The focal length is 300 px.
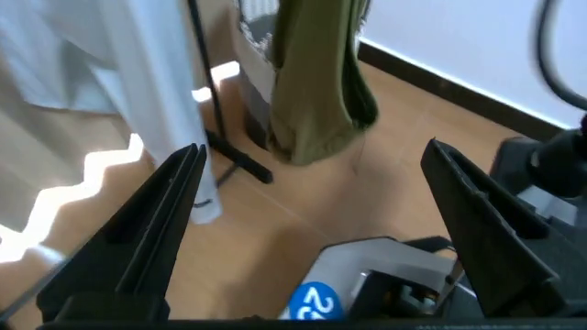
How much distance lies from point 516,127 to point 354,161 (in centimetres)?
67.5

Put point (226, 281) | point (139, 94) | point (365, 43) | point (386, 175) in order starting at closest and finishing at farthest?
point (139, 94) → point (226, 281) → point (386, 175) → point (365, 43)

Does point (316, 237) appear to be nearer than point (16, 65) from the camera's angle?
No

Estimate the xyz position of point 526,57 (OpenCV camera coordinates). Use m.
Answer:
(0.792, -0.369, 1.014)

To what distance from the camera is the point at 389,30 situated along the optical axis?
1.248 metres

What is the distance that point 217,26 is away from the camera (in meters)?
1.069

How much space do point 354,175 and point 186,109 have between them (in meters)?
0.732

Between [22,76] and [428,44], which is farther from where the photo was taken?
[428,44]

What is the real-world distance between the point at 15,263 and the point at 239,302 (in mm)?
617

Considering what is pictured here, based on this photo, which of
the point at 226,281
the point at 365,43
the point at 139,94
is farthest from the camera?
the point at 365,43

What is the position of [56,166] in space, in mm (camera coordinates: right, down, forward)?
(-704, 0, 898)

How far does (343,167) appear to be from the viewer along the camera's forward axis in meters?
1.086

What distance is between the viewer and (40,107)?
77.5cm

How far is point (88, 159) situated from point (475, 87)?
141.9 cm

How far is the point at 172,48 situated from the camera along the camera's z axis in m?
0.384

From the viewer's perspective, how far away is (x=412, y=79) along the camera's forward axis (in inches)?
51.82

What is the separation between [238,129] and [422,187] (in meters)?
0.701

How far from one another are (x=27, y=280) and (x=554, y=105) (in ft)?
5.664

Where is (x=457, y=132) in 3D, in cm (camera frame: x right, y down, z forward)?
(67.0, -13.7, 121.8)

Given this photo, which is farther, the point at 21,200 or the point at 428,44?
the point at 428,44

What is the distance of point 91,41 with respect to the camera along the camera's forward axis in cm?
45.5

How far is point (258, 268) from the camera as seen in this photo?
881mm

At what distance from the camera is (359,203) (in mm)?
1010
